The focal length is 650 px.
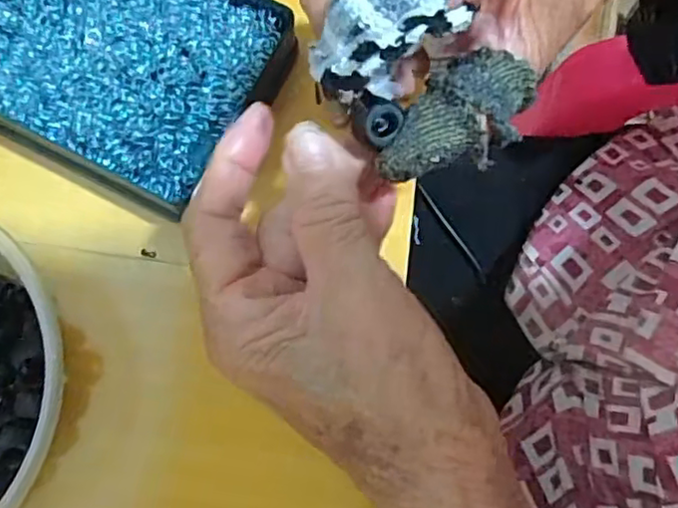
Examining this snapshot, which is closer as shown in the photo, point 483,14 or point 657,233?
point 483,14

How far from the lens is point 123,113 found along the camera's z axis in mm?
293

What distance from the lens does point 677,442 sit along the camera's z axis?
252mm

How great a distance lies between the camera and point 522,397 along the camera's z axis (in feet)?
1.105

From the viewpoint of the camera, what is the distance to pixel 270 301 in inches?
7.91

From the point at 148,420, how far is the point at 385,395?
147mm

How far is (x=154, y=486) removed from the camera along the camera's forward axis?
0.278 metres

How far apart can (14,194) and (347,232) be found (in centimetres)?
18.8

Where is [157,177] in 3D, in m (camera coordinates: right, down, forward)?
(-0.084, -0.035, 0.294)

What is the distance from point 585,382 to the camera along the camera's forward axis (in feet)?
1.009

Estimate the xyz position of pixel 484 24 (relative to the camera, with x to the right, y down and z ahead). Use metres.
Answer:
(0.047, -0.075, 0.207)

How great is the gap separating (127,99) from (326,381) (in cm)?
18.1

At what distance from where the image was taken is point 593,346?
293mm

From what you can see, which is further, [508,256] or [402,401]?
[508,256]

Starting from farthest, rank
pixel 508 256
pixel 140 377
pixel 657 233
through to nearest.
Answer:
pixel 508 256
pixel 657 233
pixel 140 377

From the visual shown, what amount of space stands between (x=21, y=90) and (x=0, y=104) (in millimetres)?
11

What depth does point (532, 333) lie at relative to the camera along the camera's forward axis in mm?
335

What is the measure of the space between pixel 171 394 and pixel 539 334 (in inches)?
7.15

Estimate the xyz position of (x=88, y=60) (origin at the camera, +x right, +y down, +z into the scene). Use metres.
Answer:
(-0.116, -0.090, 0.292)

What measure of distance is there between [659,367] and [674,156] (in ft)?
0.487

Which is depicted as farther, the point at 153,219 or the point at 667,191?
the point at 667,191

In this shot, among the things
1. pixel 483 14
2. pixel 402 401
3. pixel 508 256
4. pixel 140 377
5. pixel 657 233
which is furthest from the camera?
pixel 508 256

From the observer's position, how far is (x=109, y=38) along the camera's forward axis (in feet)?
0.967
